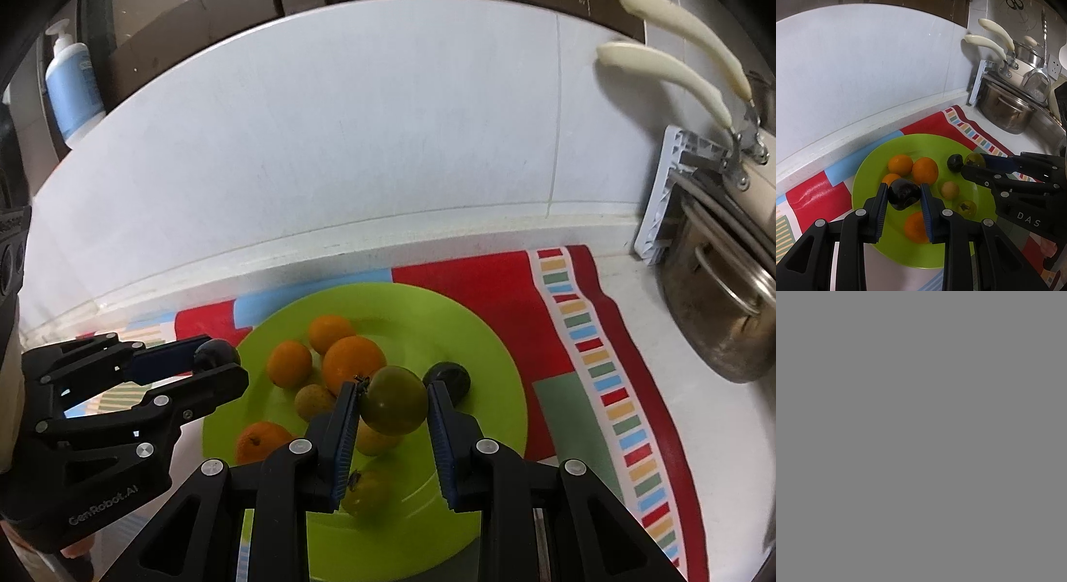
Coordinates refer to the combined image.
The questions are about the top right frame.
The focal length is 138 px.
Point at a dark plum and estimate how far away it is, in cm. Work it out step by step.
Location: (904, 194)
Edge pixels: (888, 201), (916, 184)
Apparent size = sqrt((916 - 888)^2 + (201 - 184)^2) = 33 px
Actual size: about 2.8 cm
Distance from the camera = focal length * actual size / apparent size = 138 * 2.8 / 33 = 11.7 cm
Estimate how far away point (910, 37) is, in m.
0.16
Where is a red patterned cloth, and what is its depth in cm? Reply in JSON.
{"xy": [815, 194], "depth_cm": 17.3}
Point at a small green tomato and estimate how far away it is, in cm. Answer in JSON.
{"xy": [967, 207], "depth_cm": 15.2}
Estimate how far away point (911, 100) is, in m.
0.26
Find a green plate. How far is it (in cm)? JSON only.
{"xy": [882, 156], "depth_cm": 21.9}
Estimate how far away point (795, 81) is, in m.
0.11
